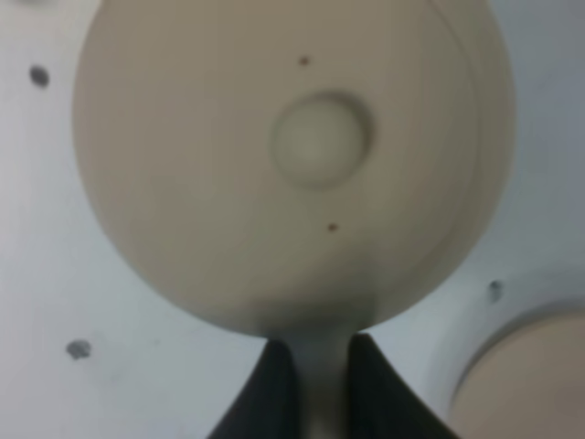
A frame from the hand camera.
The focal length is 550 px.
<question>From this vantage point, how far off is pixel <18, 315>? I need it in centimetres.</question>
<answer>Estimated at 19.3 centimetres.</answer>
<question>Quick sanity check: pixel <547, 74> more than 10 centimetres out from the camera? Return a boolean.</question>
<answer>true</answer>
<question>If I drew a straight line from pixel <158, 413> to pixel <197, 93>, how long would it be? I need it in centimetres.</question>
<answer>I get 12.8 centimetres.</answer>
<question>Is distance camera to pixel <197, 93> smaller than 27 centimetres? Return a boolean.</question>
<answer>true</answer>
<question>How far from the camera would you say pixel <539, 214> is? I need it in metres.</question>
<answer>Its depth is about 0.220 metres.</answer>
